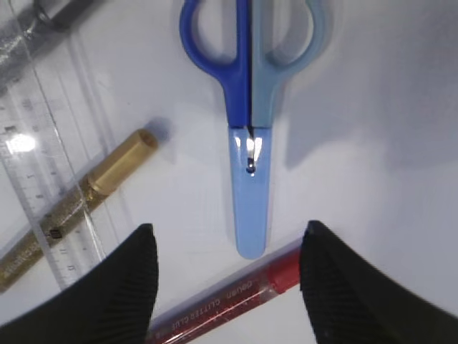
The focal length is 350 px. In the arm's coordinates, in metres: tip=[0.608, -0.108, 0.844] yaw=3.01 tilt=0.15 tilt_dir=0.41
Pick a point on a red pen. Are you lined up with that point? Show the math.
Red pen: pixel (262, 284)
Where the gripper would land: (236, 174)
Offset right in the image ≈ 0.015 m
Offset up in the image ≈ -0.057 m
Image right, in the arm's axes = (cos(yaw), sin(yaw)) = (cos(3.01), sin(3.01)) = (-0.991, 0.131)
Image up, in the arm's axes = (-sin(yaw), cos(yaw)) = (-0.131, -0.991)
Move = offset right * image right + offset up * image up = 0.015 * (-0.991, 0.131) + (-0.057) * (-0.131, -0.991) = (-0.007, 0.058) m
Target = tip + move = (0.608, -0.108) + (-0.007, 0.058) = (0.601, -0.050) m
Distance to move = sqrt((-0.007)^2 + 0.058^2) = 0.058 m
Lined up (within 0.02 m)? 0.058 >= 0.02, so no
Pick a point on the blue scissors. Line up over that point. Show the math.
Blue scissors: pixel (250, 80)
Where the gripper would land: (236, 174)
Offset right in the image ≈ 0.004 m
Offset up in the image ≈ 0.041 m
Image right, in the arm's axes = (cos(yaw), sin(yaw)) = (cos(3.01), sin(3.01)) = (-0.991, 0.131)
Image up, in the arm's axes = (-sin(yaw), cos(yaw)) = (-0.131, -0.991)
Move = offset right * image right + offset up * image up = 0.004 * (-0.991, 0.131) + 0.041 * (-0.131, -0.991) = (-0.009, -0.040) m
Target = tip + move = (0.608, -0.108) + (-0.009, -0.040) = (0.599, -0.148) m
Distance to move = sqrt((-0.009)^2 + (-0.040)^2) = 0.041 m
Lined up before the move (within 0.02 m)? 0.041 >= 0.02, so no
